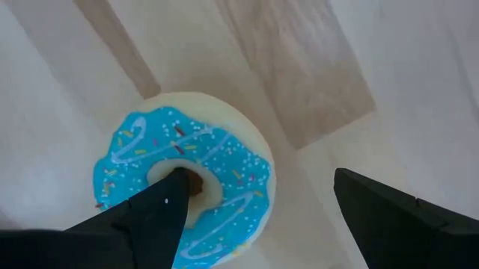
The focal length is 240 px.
Query: Across and up/down, how far is the donut at (x=185, y=131) from where the TCP is pointing? Round it.
Result: 3 centimeters to the left, then 2 centimeters up
Query: If I'm looking through this camera, how far away is the donut at (x=185, y=131)? Round it.
Result: about 10 centimeters
